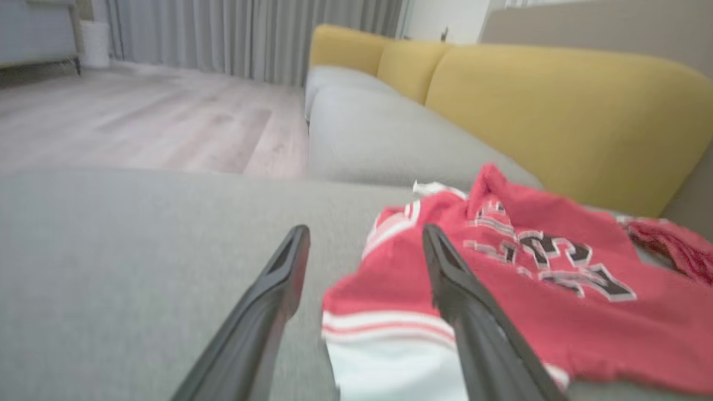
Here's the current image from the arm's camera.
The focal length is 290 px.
| camera depth of pixel column 631, row 284 | 10 inches |
| depth reading for pixel column 541, row 240 | 12 inches |
| pixel column 208, row 202 z distance from camera | 12 inches |
| pixel column 73, row 321 depth | 6 inches |
| pixel column 541, row 240 to pixel column 548, row 307 dist | 4 inches |
